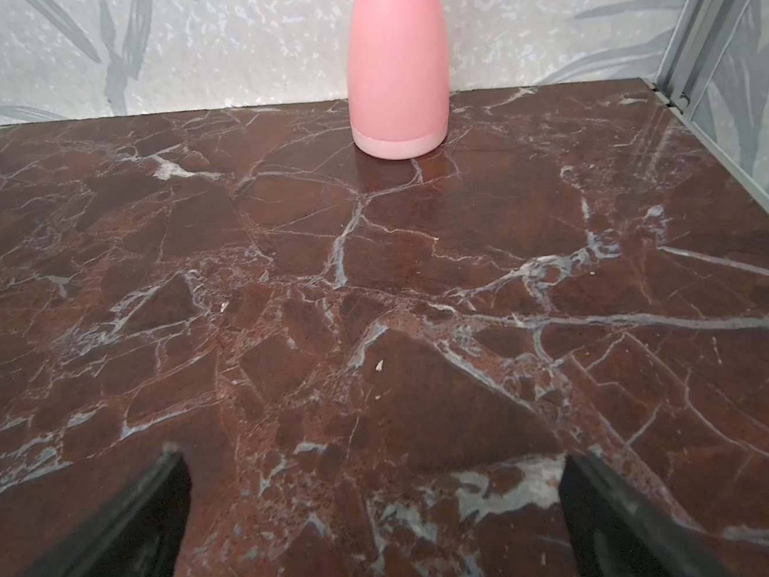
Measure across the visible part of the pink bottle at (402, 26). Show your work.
Real size ≈ 6.6 cm
Opposite edges: (351, 26), (444, 26)
Apparent size = 444 - 351 = 93 px
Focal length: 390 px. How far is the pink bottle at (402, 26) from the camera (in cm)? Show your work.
Distance = focal length * real size / apparent size = 390 * 6.6 / 93 = 27.7 cm
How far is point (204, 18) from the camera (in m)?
0.398
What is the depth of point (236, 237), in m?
0.282
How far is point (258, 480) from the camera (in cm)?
17.5
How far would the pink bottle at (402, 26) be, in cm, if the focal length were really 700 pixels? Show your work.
Distance = focal length * real size / apparent size = 700 * 6.6 / 93 = 49.7 cm
